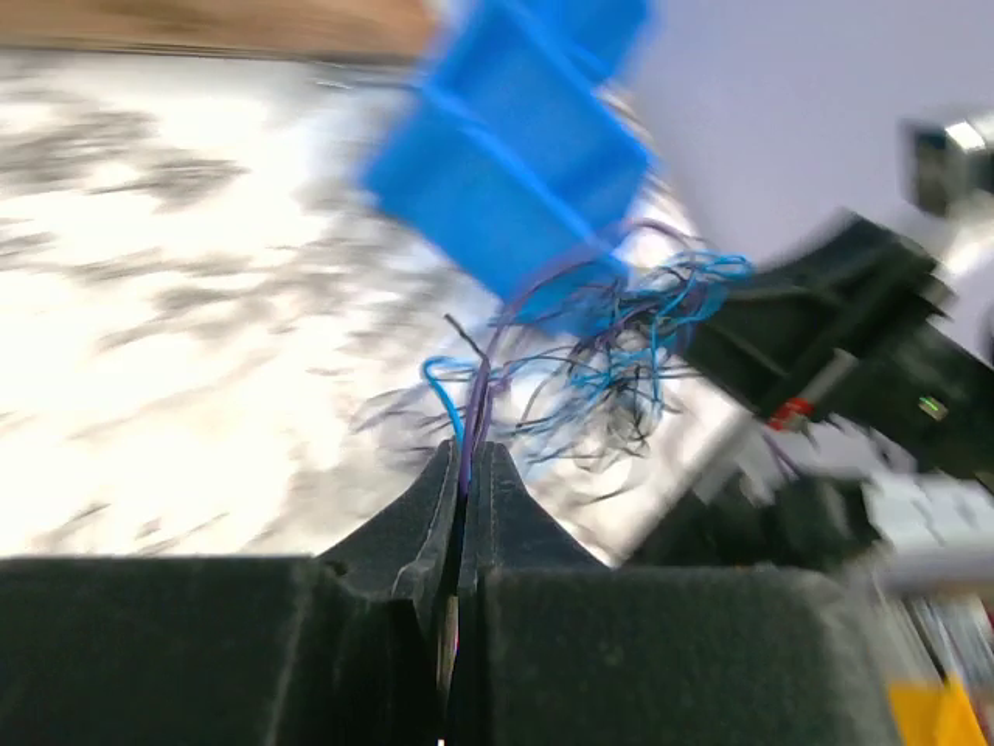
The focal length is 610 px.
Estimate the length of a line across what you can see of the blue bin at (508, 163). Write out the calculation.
Physical span ≈ 17.6 cm
Edge pixels: (444, 251), (580, 73)
Span in pixels = √((580 − 444)² + (251 − 73)²) = 224 px
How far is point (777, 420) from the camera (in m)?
0.29
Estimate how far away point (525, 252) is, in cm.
44.5
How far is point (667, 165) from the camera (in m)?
0.79
